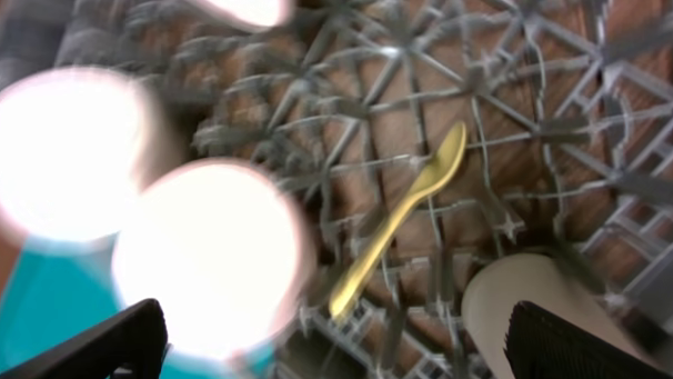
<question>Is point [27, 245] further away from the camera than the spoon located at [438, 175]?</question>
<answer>Yes</answer>
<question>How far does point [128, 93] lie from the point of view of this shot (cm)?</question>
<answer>The camera is 23.5 cm from point [128, 93].</answer>
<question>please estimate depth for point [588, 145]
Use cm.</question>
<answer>Around 22.5 cm.</answer>
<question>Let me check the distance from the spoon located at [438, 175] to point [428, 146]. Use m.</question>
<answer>~0.030 m</answer>
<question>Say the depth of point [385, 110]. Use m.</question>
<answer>It's about 0.261 m away.</answer>
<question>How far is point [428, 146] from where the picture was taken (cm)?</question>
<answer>Roughly 25.6 cm from the viewpoint.</answer>
